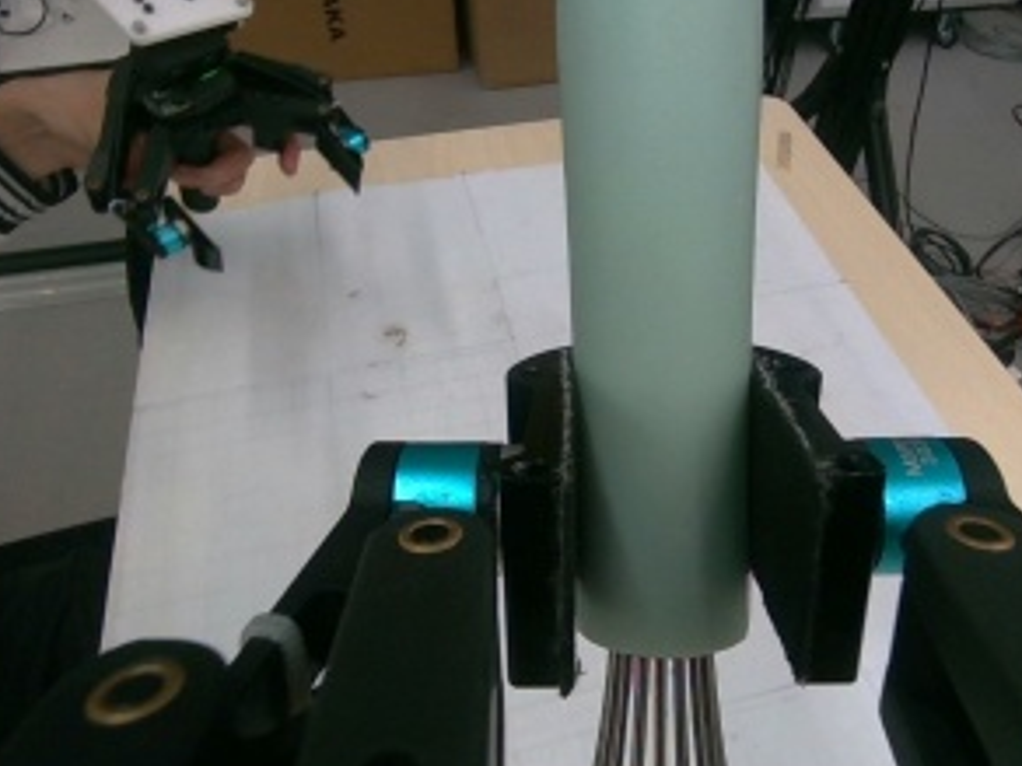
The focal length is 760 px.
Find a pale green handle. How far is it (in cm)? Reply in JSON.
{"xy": [656, 22], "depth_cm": 8.1}
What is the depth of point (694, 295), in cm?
8.8
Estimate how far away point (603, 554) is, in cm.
9.5
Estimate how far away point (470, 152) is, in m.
0.69
